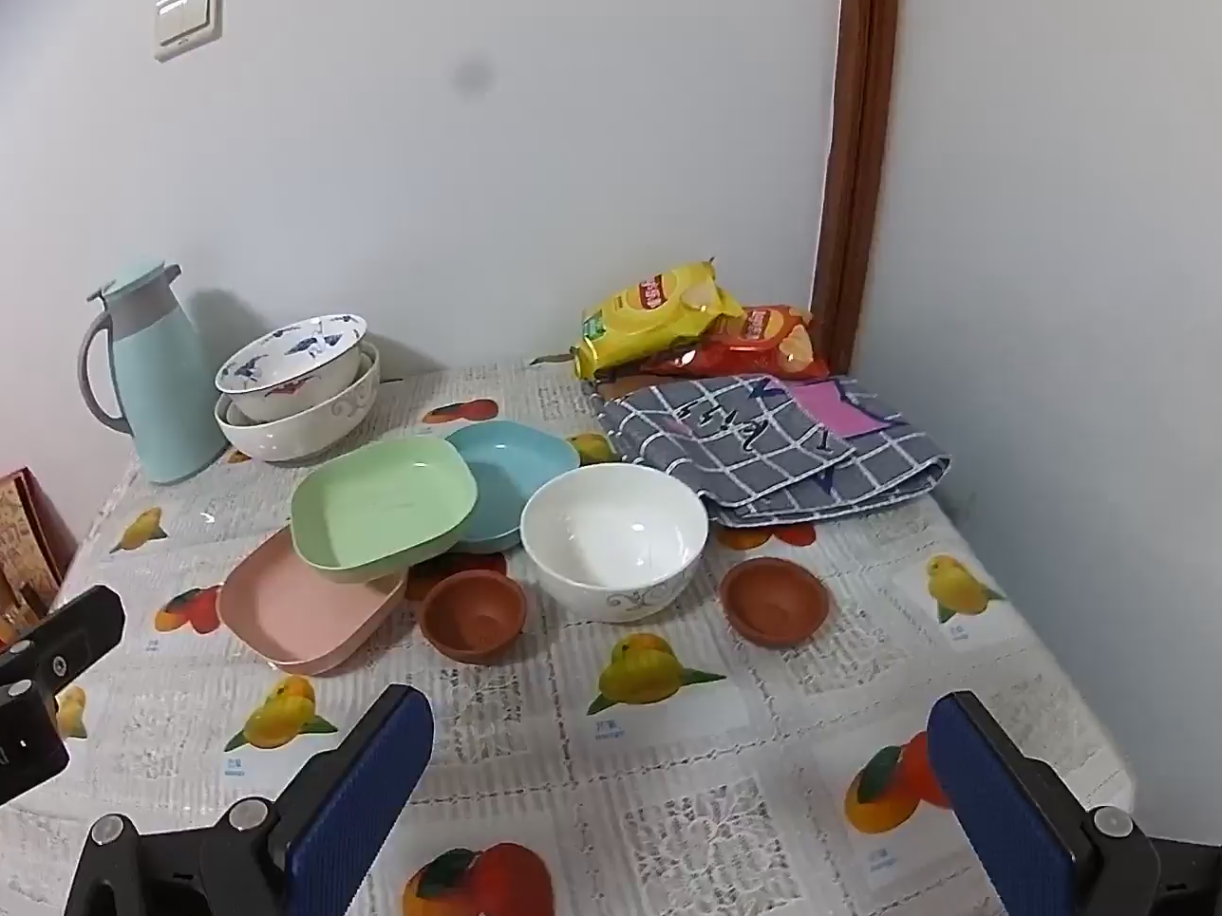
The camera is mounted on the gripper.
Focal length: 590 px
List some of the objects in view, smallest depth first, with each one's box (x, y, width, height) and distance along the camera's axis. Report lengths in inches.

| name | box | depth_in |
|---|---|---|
| pink square plate | [217, 528, 190, 148] | 14.0 |
| small brown clay bowl | [419, 570, 107, 94] | 14.7 |
| small brown clay bowl | [719, 556, 111, 91] | 15.6 |
| green square plate | [291, 436, 187, 147] | 16.2 |
| white bowl | [520, 463, 188, 160] | 16.6 |
| white bowl | [215, 341, 165, 120] | 18.5 |
| blue plate | [446, 420, 133, 132] | 19.7 |
| checkered folded cloth | [596, 375, 354, 152] | 19.8 |
| white bowl | [216, 314, 151, 108] | 21.8 |
| yellow chip bag | [574, 262, 169, 118] | 22.6 |
| red chip bag | [640, 305, 190, 75] | 23.4 |

